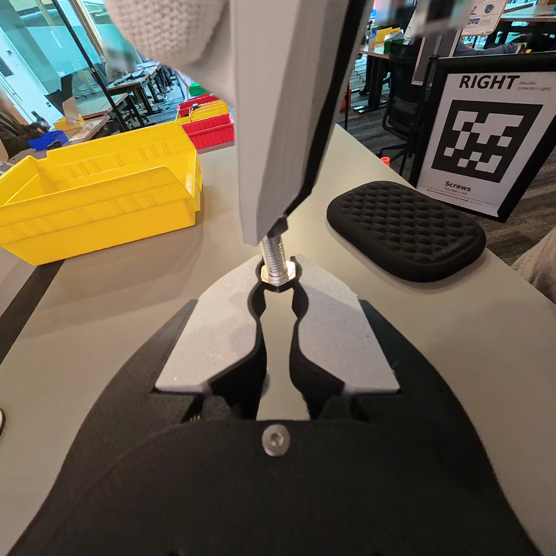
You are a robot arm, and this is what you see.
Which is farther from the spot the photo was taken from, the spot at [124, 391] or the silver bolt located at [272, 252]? the silver bolt located at [272, 252]
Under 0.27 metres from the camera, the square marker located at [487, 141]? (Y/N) N
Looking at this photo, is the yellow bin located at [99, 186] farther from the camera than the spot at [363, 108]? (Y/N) N
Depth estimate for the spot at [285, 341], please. about 23.1 centimetres
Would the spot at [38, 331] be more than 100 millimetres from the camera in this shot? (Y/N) Y
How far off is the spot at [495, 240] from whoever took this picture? about 165.0 centimetres
